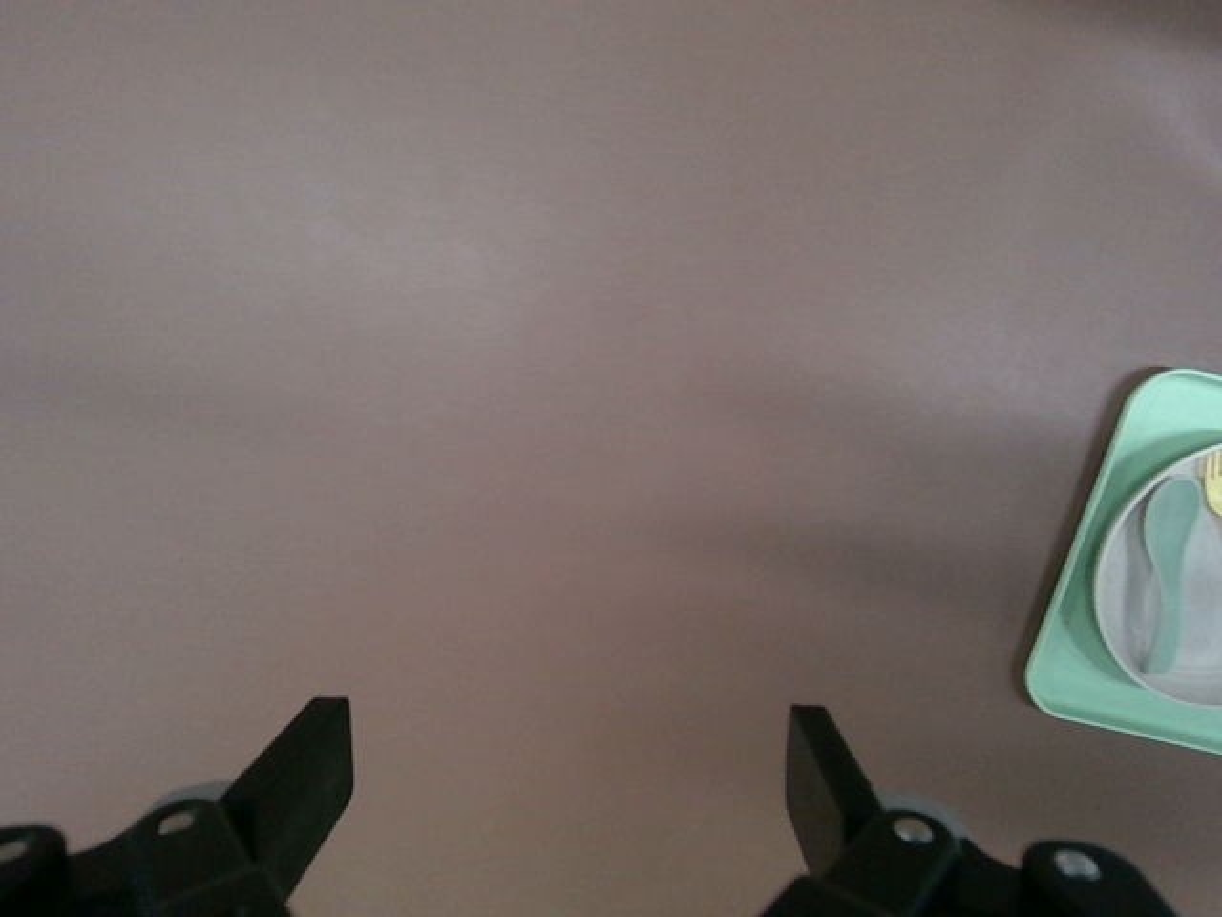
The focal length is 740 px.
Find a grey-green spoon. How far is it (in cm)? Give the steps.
Position in the image: (1173, 507)
Edge pixels: (1147, 673), (1177, 479)
Apparent span = √((1177 − 1147)² + (673 − 479)²) = 196 px
Actual span ≈ 14.5 cm
Depth = focal length × actual span / apparent span = 740 × 14.5 / 196 = 54.7 cm
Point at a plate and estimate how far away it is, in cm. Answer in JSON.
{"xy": [1127, 587], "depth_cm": 52.8}
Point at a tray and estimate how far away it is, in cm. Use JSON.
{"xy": [1173, 411], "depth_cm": 51.0}
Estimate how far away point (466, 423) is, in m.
0.521
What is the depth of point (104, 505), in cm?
53.3
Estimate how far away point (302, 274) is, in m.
0.502
